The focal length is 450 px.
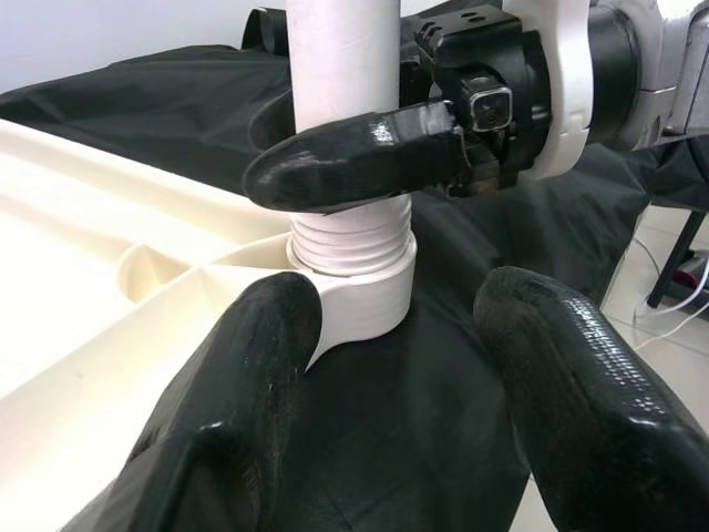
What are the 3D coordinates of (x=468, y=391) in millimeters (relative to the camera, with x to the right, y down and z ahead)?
(46, 52, 183)

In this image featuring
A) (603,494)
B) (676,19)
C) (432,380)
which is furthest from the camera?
(432,380)

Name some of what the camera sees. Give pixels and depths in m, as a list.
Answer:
- corner socket (355, 293): 0.183 m

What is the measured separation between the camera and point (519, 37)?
12.8cm

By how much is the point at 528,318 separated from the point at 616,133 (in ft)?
0.380

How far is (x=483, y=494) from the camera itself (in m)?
0.153

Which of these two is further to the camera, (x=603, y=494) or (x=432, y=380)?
(x=432, y=380)

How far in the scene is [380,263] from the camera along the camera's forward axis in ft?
0.598

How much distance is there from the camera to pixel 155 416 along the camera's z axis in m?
0.060

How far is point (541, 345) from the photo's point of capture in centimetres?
6.9

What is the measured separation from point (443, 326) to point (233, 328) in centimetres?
15.5

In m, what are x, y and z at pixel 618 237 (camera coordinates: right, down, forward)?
(0.177, -0.020, 0.298)

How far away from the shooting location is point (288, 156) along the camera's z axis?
13.0 cm

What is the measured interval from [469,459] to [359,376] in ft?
0.177

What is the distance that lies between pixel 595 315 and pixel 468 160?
0.079m

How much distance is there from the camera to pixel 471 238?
264 millimetres

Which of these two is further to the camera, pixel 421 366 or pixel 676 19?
pixel 421 366

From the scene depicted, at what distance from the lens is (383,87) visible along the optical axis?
140 mm
